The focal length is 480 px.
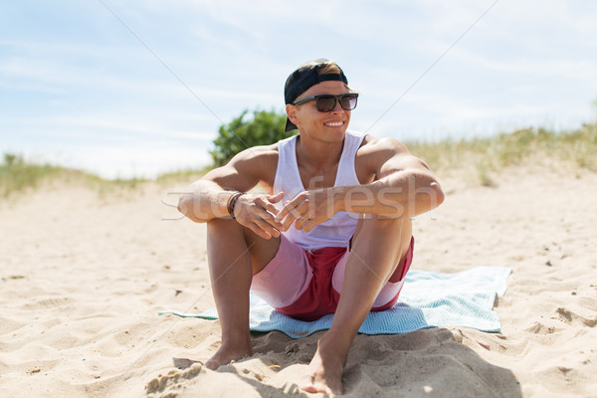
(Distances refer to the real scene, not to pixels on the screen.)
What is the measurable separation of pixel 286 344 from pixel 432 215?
5.01 m

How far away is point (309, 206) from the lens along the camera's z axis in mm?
2109

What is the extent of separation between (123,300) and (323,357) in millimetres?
2224

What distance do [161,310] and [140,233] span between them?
4.72m

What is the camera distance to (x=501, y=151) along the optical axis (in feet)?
31.2

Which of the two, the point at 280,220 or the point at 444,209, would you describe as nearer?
the point at 280,220

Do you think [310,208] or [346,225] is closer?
[310,208]

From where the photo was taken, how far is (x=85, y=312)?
3.38 m

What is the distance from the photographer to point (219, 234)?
238cm

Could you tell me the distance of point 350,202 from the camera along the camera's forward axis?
210 cm

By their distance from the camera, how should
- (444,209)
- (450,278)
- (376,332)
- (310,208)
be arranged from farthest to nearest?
(444,209)
(450,278)
(376,332)
(310,208)

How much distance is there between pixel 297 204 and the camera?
212cm

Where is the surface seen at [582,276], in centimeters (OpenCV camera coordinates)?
(204, 56, 349)

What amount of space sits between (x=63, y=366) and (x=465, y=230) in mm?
4997

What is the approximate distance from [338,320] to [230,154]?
306 inches

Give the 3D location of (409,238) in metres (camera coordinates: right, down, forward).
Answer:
(0.55, 0.19, 2.39)

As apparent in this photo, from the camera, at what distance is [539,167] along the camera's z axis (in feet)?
29.5

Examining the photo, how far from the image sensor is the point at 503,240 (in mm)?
5320

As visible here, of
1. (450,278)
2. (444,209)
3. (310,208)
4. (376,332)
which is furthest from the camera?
(444,209)

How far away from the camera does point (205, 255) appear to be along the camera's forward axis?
18.6 ft

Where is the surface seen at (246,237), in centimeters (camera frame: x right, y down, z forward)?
(-26, 19, 245)

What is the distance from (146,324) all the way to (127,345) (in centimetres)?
26

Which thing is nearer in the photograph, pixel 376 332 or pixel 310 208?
pixel 310 208
